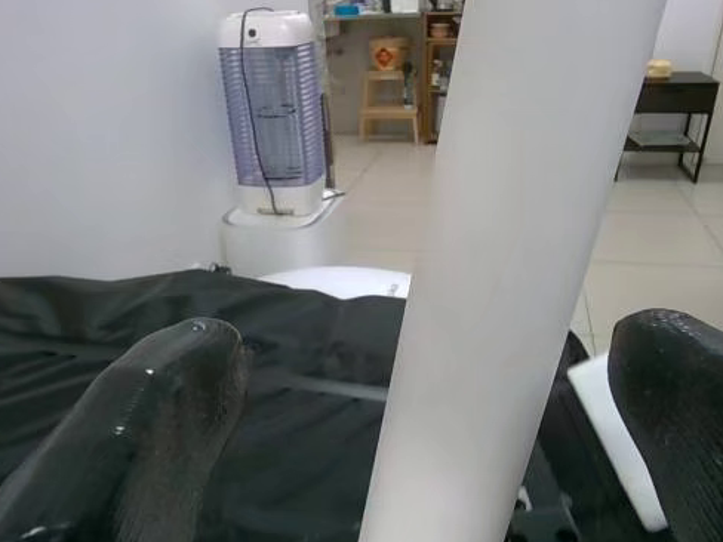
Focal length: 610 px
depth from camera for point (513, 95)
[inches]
4.3 inches.

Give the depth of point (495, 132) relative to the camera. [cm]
11.2 centimetres.

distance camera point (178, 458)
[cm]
7.4 centimetres.

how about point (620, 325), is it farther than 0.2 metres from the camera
No.

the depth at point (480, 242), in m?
0.115 metres.

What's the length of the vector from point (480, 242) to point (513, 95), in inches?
1.1 inches.

